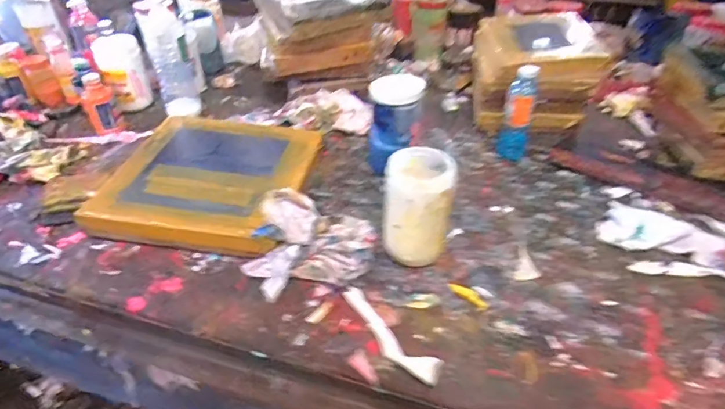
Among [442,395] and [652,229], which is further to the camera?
[652,229]

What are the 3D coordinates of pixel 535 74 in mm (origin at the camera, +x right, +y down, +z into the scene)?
(324, -245, 853)

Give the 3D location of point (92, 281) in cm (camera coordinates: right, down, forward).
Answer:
(-41.5, 11.8, 69.7)

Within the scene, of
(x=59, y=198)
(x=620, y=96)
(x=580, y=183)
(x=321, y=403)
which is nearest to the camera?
(x=321, y=403)

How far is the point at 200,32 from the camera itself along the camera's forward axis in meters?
1.217

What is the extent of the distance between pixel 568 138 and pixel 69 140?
3.721 feet

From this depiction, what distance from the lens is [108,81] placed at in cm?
104.3

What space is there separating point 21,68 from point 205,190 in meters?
0.687

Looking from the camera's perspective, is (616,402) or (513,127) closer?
(616,402)

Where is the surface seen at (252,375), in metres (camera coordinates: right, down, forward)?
(-0.138, 0.215, 0.571)

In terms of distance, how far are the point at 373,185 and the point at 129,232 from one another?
0.429 metres

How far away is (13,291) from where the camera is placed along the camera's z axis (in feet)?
2.156

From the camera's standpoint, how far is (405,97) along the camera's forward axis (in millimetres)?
789

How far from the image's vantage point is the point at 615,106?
110.2 cm

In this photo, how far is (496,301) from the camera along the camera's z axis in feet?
2.164

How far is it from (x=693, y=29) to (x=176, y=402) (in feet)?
4.905

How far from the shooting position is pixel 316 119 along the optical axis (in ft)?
3.295

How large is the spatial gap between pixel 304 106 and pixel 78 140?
1.679 ft

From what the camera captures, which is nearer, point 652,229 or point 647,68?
point 652,229

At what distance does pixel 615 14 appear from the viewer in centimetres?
168.8

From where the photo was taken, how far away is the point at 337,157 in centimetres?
92.8

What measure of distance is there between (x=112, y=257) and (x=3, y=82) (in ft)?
2.195

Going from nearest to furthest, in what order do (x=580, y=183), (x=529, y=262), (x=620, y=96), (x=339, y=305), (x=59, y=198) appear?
(x=339, y=305) → (x=529, y=262) → (x=59, y=198) → (x=580, y=183) → (x=620, y=96)
